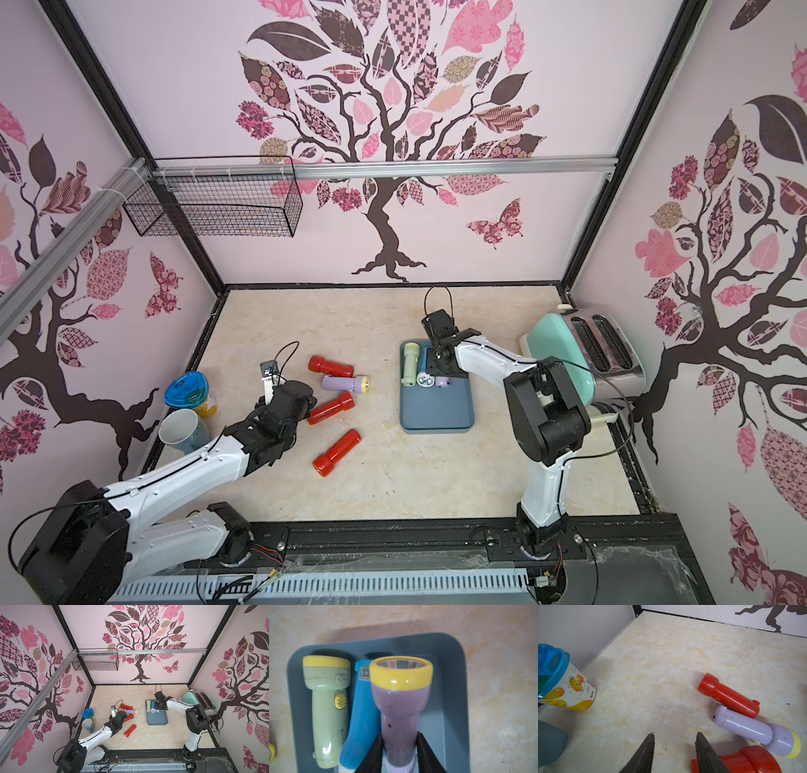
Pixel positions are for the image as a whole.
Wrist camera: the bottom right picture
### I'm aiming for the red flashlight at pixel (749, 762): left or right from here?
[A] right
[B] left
A

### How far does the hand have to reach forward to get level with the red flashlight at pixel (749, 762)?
12 millimetres.

